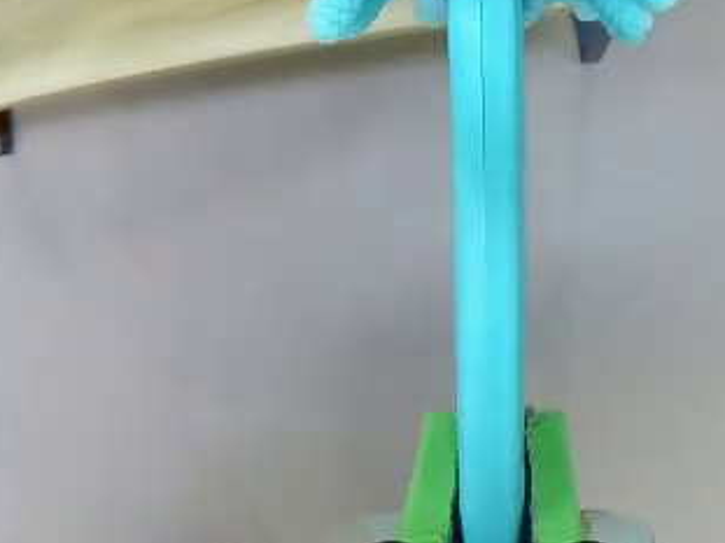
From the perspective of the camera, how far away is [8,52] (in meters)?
0.38

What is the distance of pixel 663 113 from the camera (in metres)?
0.48

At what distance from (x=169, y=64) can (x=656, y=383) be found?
0.34 meters

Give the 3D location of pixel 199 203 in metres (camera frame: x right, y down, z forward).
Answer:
(-0.106, -0.042, 0.538)

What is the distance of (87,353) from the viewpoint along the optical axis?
56.5 centimetres

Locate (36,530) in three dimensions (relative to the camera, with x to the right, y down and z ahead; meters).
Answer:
(-0.250, 0.195, 0.590)

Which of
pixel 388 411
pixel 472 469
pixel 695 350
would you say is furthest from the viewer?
pixel 388 411

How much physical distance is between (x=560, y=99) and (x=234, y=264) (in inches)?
8.98

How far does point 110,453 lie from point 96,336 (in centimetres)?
8.2

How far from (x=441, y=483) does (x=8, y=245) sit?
521 mm

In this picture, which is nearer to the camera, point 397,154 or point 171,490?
point 397,154

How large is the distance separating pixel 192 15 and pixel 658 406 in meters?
0.35

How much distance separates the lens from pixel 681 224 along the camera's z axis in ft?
1.57

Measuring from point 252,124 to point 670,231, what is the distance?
10.48 inches

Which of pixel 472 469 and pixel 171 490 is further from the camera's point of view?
pixel 171 490

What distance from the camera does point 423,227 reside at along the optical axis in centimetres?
51.1

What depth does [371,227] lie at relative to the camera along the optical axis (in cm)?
51.8

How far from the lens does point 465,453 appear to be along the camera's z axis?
119mm

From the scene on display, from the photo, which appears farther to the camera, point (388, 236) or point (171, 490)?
point (171, 490)

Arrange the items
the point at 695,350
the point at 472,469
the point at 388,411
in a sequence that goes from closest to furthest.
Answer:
the point at 472,469 → the point at 695,350 → the point at 388,411

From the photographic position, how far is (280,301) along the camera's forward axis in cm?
53.3

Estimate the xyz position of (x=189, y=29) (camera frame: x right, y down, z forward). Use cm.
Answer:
(-7.9, -10.6, 36.3)

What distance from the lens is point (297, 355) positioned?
0.54 m
